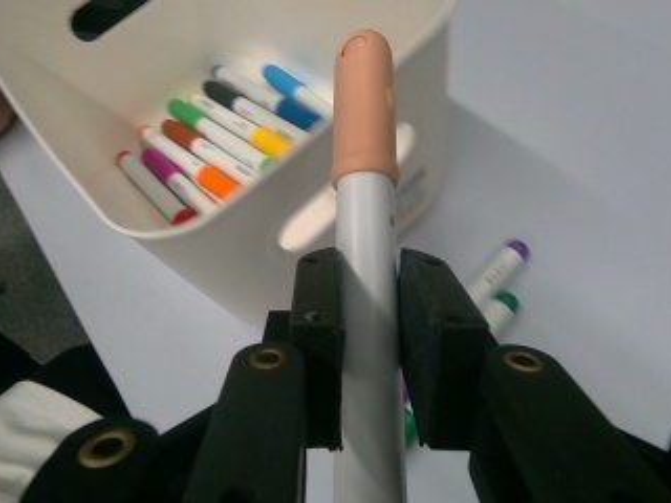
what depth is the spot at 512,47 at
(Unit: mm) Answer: Estimated at 365 mm.
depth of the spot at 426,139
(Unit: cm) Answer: Its depth is about 23.5 cm.
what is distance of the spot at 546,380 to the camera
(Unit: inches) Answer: Approximately 2.6 in.
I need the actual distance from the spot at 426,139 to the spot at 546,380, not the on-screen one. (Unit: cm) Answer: They're about 18.7 cm apart.
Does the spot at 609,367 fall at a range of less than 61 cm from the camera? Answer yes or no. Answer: Yes.
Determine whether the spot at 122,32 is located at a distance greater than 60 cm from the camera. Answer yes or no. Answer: No.
